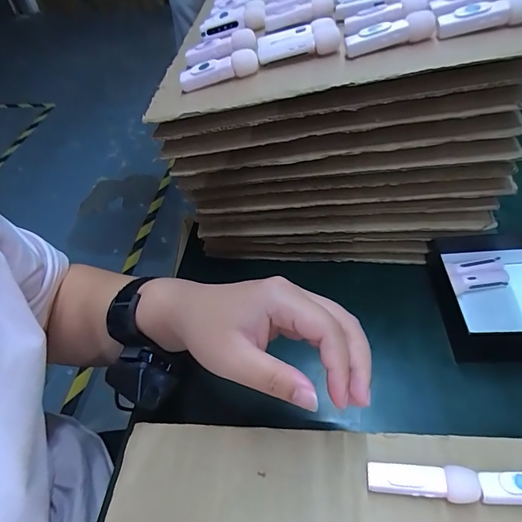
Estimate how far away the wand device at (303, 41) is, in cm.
32.9
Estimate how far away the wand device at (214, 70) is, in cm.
33.0
